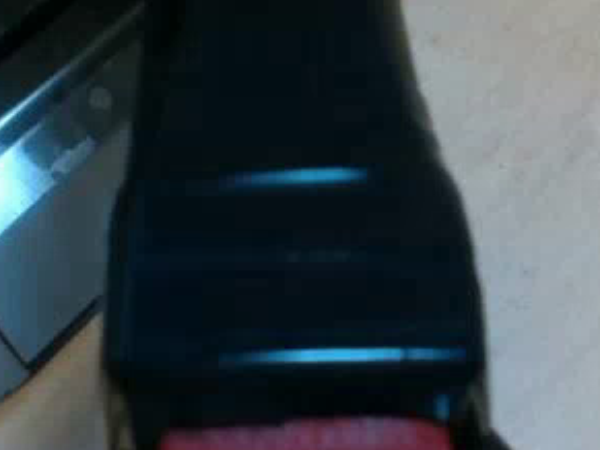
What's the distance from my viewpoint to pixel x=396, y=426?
83 millimeters.
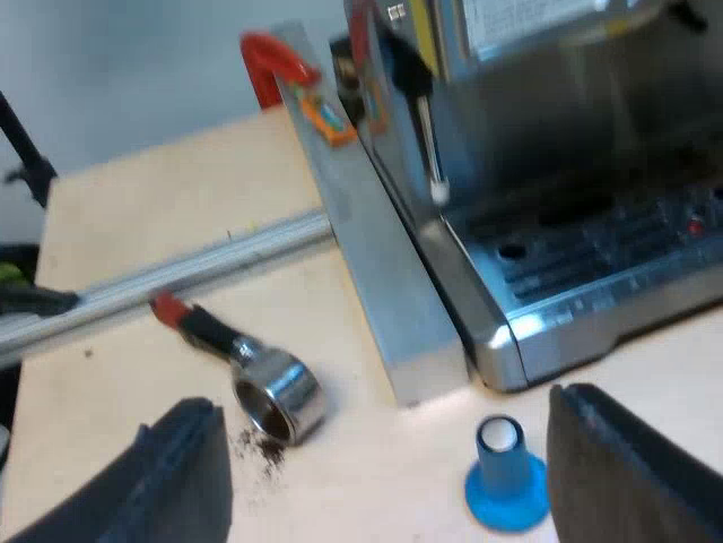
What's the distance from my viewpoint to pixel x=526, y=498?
386 millimeters.
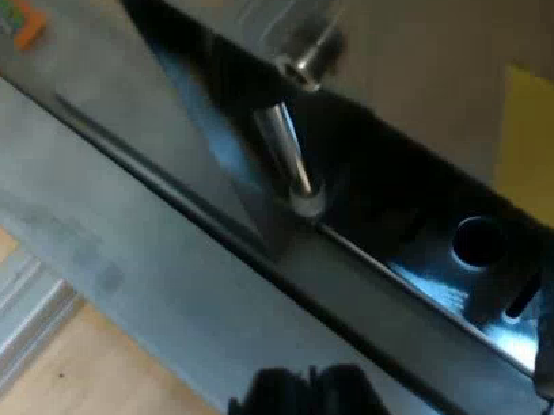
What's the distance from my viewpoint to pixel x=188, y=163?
320 millimeters.
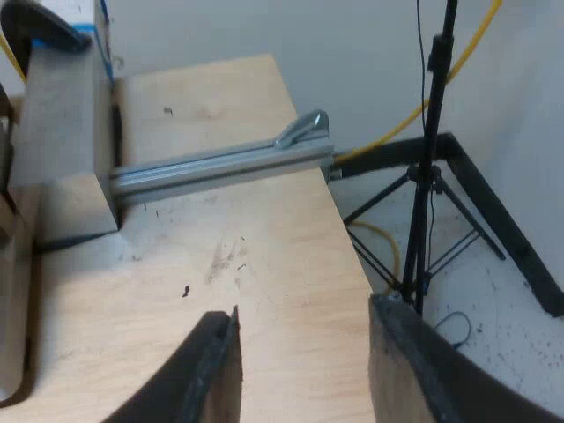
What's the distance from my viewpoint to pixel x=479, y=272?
1467 millimeters.
